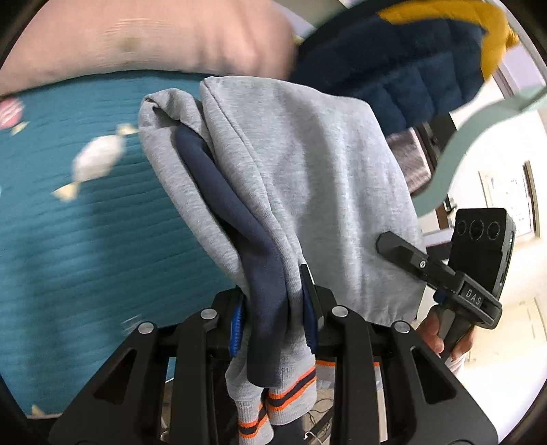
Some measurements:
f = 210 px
depth to the grey sweatshirt seen at (293, 178):
16.6 centimeters
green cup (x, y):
not found
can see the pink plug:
no
